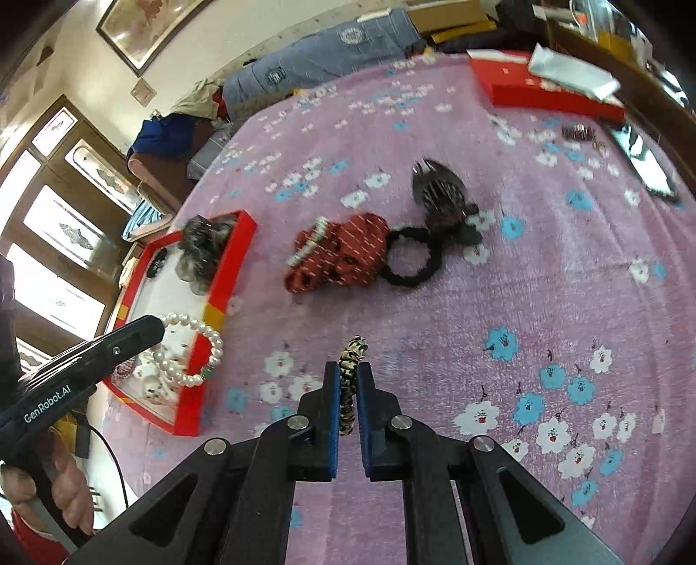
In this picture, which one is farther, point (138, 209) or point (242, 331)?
point (138, 209)

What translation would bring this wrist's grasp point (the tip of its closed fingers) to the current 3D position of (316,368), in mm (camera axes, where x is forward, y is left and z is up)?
(68, 21, -16)

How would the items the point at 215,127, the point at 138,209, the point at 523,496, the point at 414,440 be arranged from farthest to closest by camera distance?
the point at 138,209 → the point at 215,127 → the point at 414,440 → the point at 523,496

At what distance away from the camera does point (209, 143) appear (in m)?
1.46

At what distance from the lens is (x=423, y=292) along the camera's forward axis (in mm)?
189

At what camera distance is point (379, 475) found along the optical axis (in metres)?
0.07

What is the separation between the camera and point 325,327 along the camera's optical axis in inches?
8.25

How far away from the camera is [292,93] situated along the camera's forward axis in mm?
1232

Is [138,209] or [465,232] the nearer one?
[465,232]

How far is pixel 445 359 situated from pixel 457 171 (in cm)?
18.3

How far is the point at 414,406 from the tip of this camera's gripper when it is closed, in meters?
0.06

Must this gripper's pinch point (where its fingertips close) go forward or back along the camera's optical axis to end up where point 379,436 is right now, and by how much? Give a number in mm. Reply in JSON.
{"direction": "back", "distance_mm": 55}

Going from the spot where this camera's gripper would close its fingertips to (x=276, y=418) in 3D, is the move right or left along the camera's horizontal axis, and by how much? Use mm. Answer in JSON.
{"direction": "left", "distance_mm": 53}

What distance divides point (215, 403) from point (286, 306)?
11.7 cm

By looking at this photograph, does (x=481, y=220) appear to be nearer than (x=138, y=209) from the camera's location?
Yes

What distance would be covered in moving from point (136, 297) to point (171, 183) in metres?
1.54

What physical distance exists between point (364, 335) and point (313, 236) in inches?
3.37

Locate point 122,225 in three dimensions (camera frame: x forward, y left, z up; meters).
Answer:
(2.473, 2.866, 0.964)

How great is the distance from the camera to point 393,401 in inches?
3.58

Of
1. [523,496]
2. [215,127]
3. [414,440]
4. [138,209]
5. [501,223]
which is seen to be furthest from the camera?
[138,209]

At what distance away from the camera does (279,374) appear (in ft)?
0.68

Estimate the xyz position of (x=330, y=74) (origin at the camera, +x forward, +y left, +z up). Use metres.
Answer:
(1.123, 0.073, 1.283)

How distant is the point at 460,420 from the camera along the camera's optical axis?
142 mm

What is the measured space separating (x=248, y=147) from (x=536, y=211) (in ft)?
1.73

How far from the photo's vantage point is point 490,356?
0.15 meters

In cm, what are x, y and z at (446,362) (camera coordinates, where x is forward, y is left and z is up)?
(16.2, -6.6, -4.1)

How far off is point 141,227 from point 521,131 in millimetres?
2801
